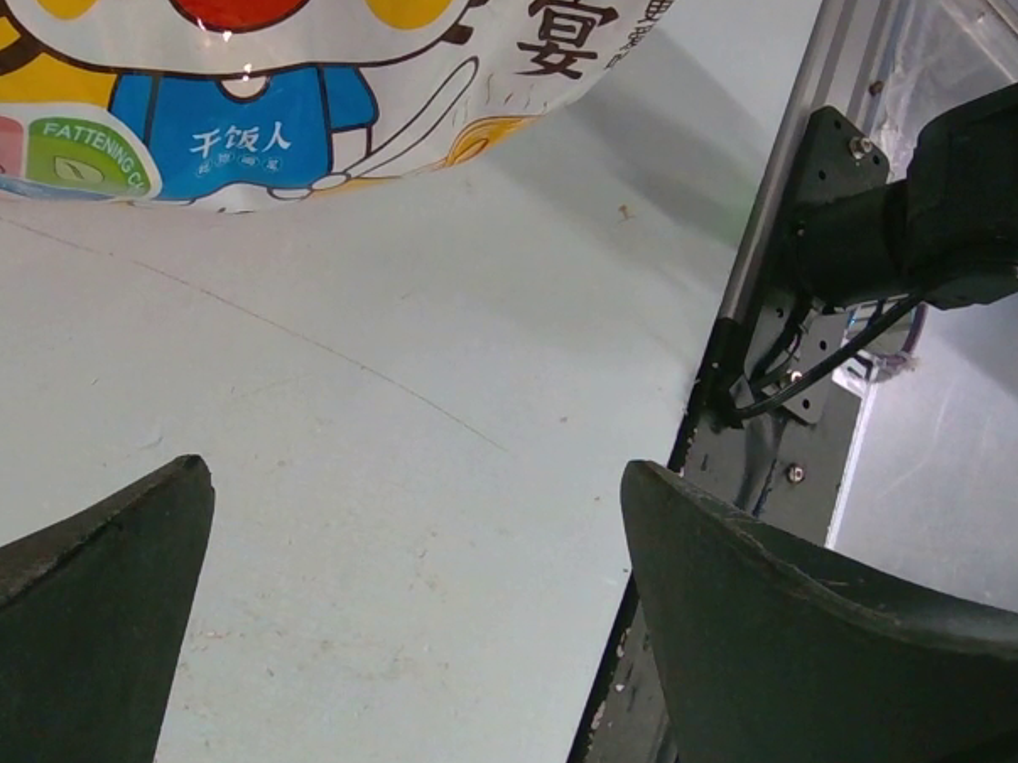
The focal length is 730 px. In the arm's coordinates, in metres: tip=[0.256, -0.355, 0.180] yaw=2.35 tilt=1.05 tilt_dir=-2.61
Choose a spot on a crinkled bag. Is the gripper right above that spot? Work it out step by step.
Crinkled bag: at (218, 95)
Where the gripper would land: (253, 474)
Gap right in the image ~ -0.037 m
Gap up in the image ~ 0.090 m
Image right, in the arm's axes = (cos(yaw), sin(yaw)) = (cos(2.35), sin(2.35)) = (-0.703, 0.711)
Image up, in the arm's axes = (-sin(yaw), cos(yaw)) = (-0.711, -0.703)
Move = gap right * image right + gap up * image up = -0.037 * (-0.703, 0.711) + 0.090 * (-0.711, -0.703) = (-0.038, -0.090) m
New position = tip + move = (0.256, -0.355) + (-0.038, -0.090) = (0.218, -0.445) m
Length of the move = sqrt((-0.038)**2 + (-0.090)**2) = 0.098 m
Lined up (within 0.02 m)? 0.098 >= 0.02, so no
